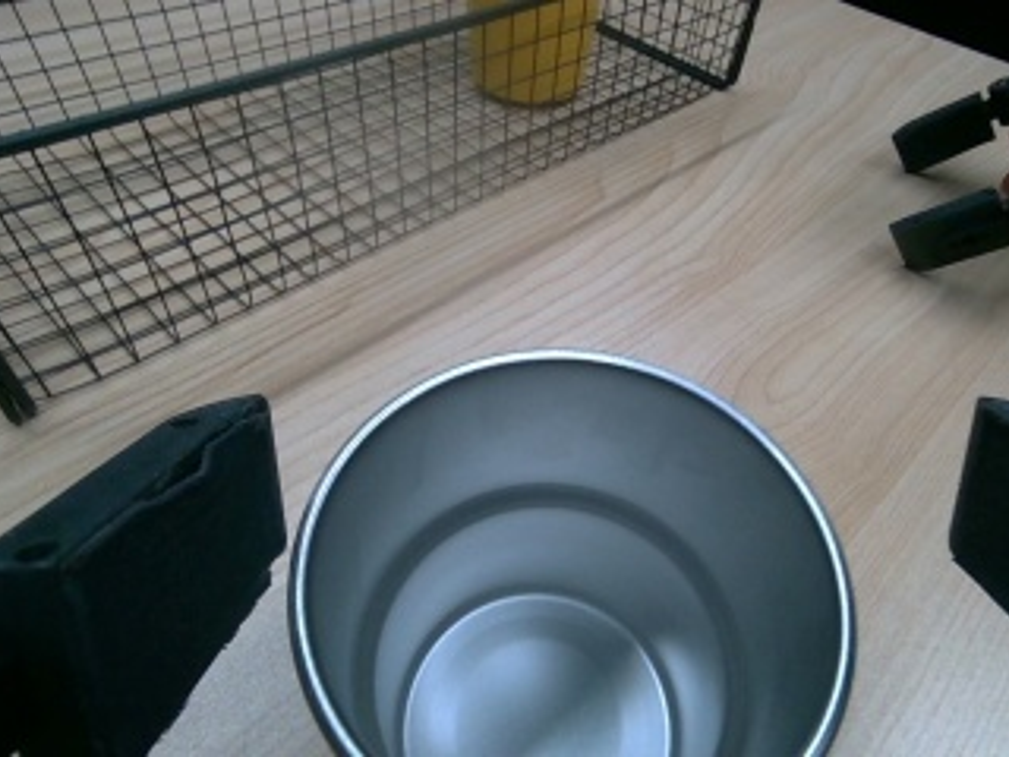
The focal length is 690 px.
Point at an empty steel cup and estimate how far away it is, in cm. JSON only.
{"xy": [572, 553], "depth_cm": 16.4}
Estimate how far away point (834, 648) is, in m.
0.094
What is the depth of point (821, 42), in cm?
45.4
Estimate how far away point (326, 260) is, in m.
0.261
